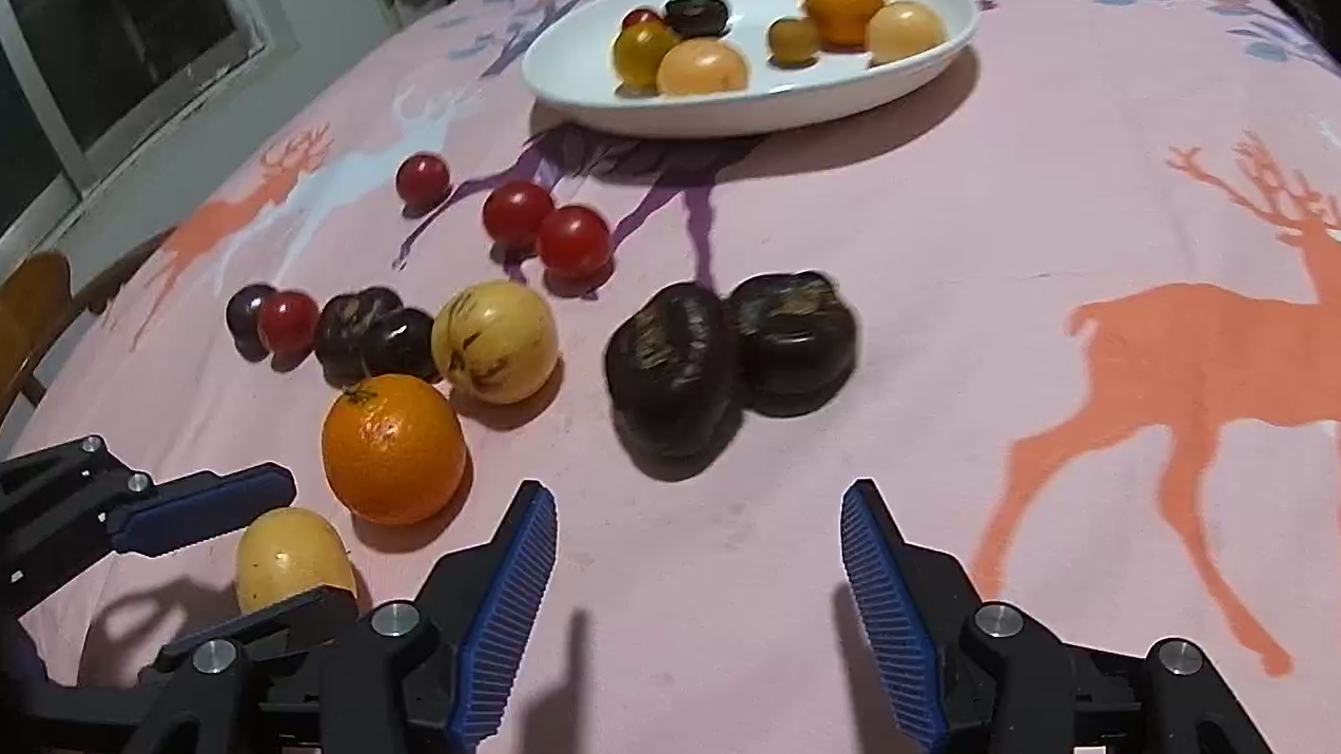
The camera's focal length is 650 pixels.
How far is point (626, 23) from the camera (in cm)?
36.1
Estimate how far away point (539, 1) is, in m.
0.573
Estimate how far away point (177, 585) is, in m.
0.167
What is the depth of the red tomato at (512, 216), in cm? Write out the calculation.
Actual size: about 2.9 cm
Edge pixels: (497, 242), (533, 182)
Size in pixels = sqrt((533 - 497)^2 + (242 - 182)^2) = 70 px
Distance from the camera = focal length * actual size / size in pixels = 650 * 2.9 / 70 = 26.9 cm
